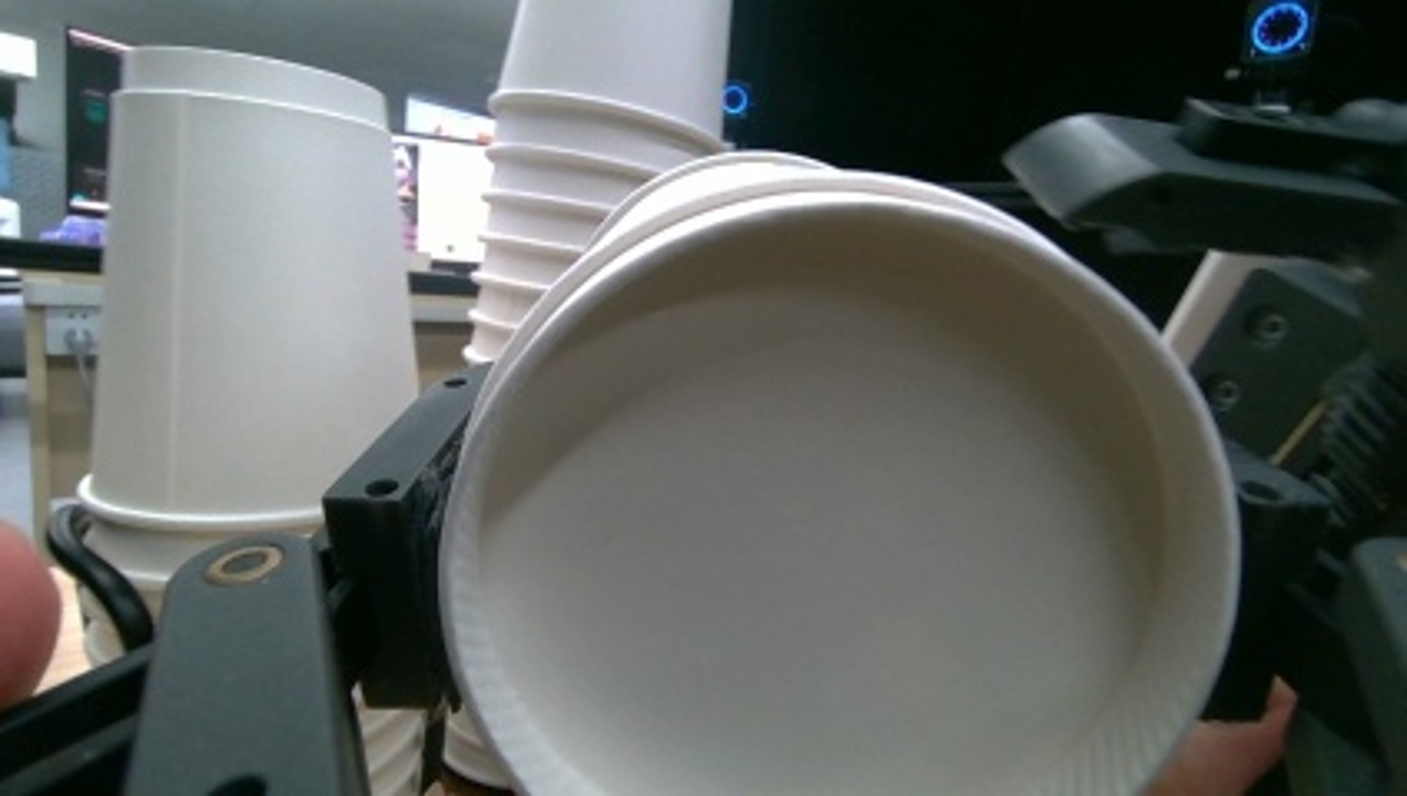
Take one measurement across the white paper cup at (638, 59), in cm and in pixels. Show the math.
True span ≈ 7.5 cm
Opposite edges: (508, 47), (726, 68)
Span in the image = √((726 - 508)² + (68 - 47)²) = 219 px
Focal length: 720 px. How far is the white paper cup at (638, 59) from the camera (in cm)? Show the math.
Depth = focal length × true span / span in the image = 720 × 7.5 / 219 = 24.7 cm
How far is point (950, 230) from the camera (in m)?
0.064
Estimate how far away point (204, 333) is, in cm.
16.7
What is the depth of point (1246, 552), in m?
0.071
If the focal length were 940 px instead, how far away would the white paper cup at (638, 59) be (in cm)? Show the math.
Depth = focal length × true span / span in the image = 940 × 7.5 / 219 = 32.2 cm
